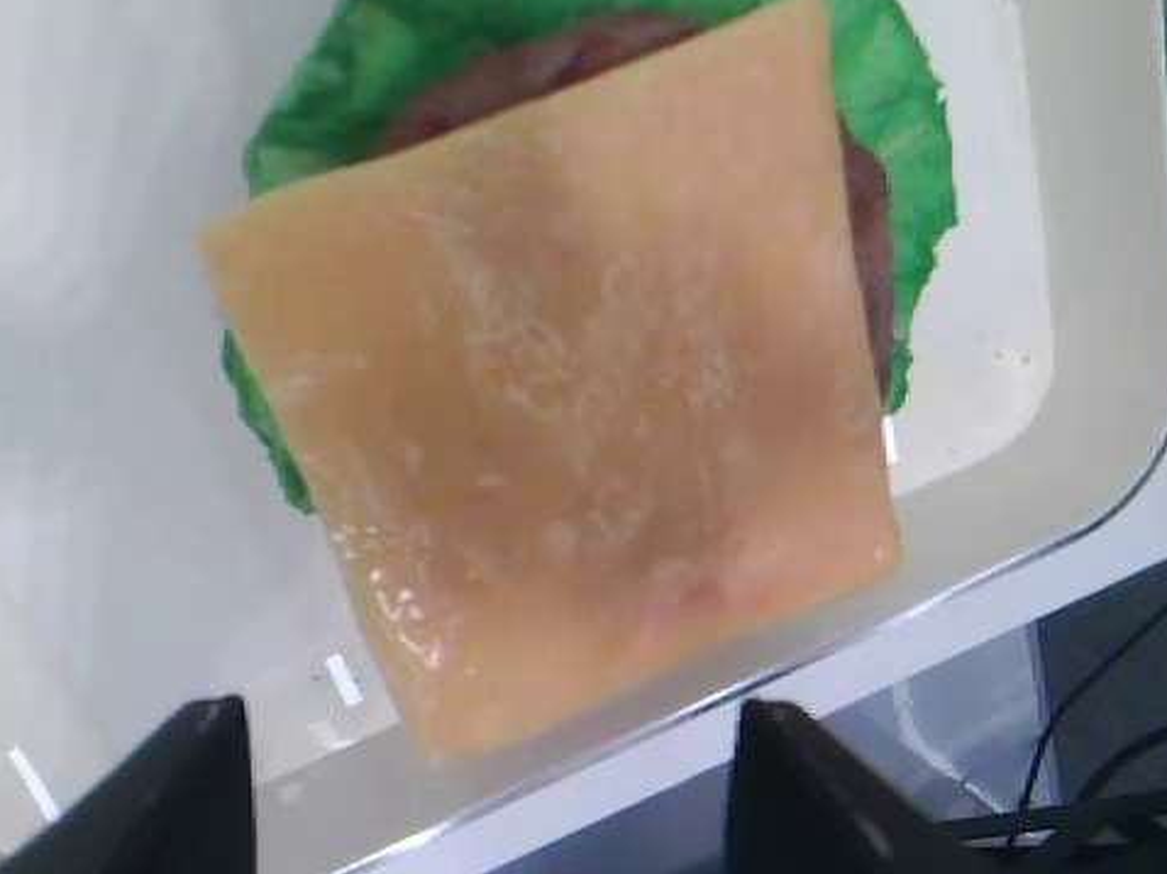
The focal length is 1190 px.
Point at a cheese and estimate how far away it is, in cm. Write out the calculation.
Location: (557, 347)
Edges: (315, 496), (857, 292)
Size in pixels = sqrt((857 - 315)^2 + (496 - 292)^2) = 579 px
True size ≈ 8.1 cm
Depth = focal length * true size / size in pixels = 1190 * 8.1 / 579 = 16.6 cm
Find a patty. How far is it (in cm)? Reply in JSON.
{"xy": [594, 47], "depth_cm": 15.5}
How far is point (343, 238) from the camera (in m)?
0.15
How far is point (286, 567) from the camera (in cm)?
21.7
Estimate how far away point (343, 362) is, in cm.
15.4
